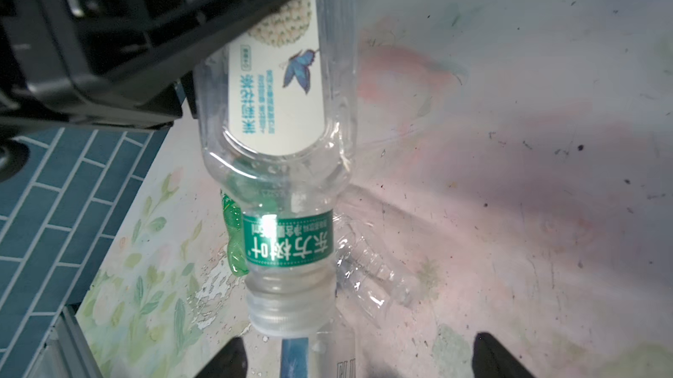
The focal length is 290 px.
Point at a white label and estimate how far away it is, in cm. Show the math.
Pixel: (274, 55)
Edge pixels: (228, 78), (321, 73)
Apparent size = sqrt((321 - 228)^2 + (78 - 73)^2) = 93 px
Physical size ≈ 3.2 cm
Depth = focal length * physical size / apparent size = 290 * 3.2 / 93 = 10.0 cm
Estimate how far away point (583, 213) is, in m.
0.21
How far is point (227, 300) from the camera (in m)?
0.36
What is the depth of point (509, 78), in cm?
27.5
